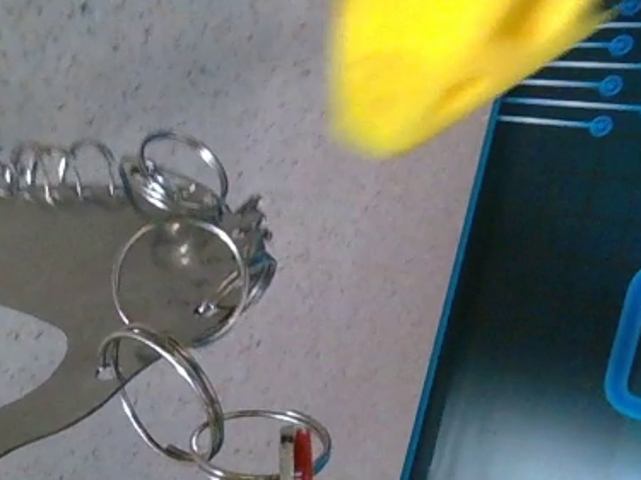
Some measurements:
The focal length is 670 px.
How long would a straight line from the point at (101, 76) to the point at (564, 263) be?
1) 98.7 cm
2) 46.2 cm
2)

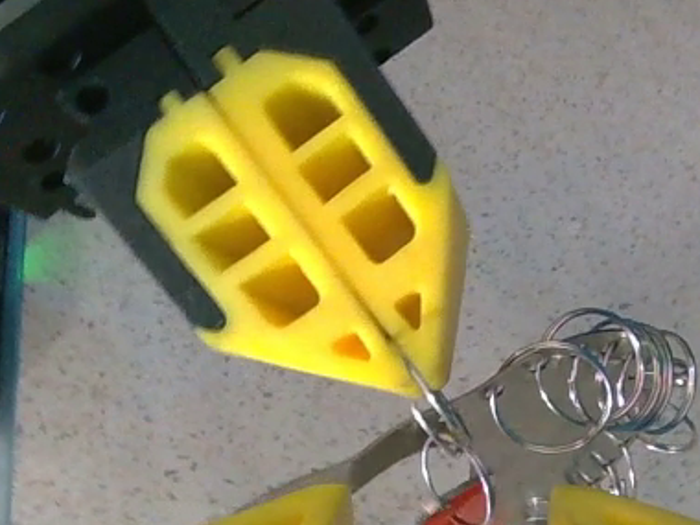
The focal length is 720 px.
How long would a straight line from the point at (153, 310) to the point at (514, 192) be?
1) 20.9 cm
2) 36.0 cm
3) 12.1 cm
1)

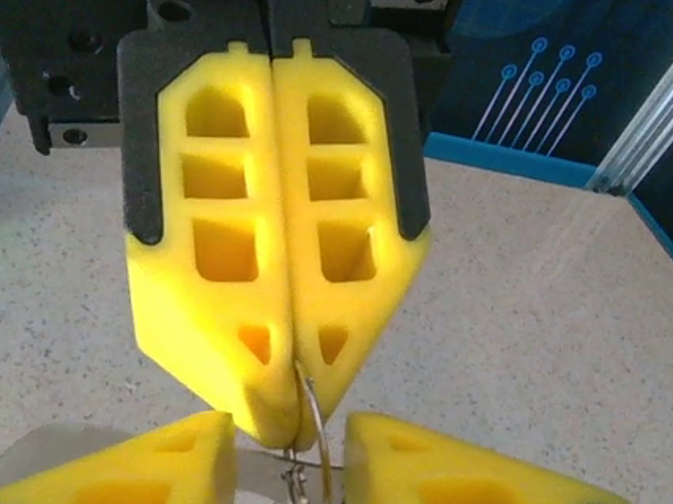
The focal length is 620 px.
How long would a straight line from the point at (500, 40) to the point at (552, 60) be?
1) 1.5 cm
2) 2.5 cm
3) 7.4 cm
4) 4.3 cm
3)

